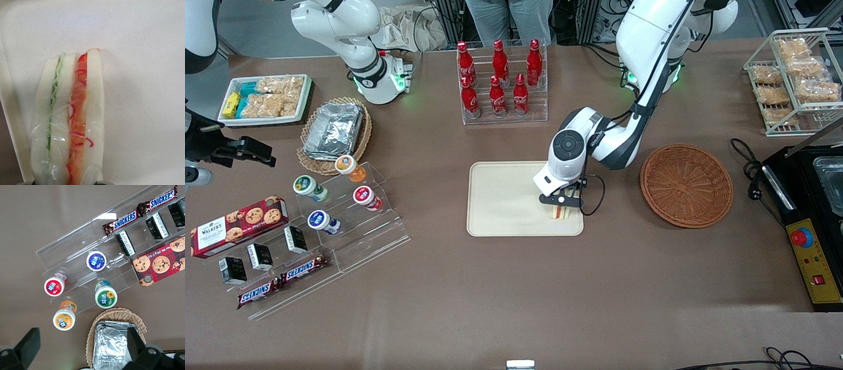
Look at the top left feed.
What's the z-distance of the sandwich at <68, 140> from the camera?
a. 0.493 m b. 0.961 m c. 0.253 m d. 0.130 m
d.
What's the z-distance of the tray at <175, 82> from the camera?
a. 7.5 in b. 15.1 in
a.
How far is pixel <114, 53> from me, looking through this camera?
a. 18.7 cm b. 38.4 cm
a.
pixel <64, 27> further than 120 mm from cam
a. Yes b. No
a.
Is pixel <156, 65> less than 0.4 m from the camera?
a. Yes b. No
a.
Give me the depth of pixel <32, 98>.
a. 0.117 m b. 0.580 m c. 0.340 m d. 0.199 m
d.
